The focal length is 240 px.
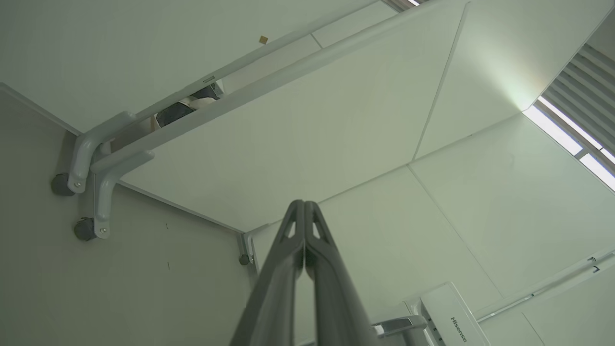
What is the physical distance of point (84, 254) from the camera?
56.1 centimetres

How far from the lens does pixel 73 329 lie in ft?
1.550

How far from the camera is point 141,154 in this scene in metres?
0.573

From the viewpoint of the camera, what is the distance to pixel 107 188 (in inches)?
24.00

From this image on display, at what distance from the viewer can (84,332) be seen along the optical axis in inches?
19.35

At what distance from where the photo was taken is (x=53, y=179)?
54.2 cm

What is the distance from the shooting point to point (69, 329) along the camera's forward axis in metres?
0.468

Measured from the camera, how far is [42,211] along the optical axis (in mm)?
517

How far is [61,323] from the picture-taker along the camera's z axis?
0.461 metres
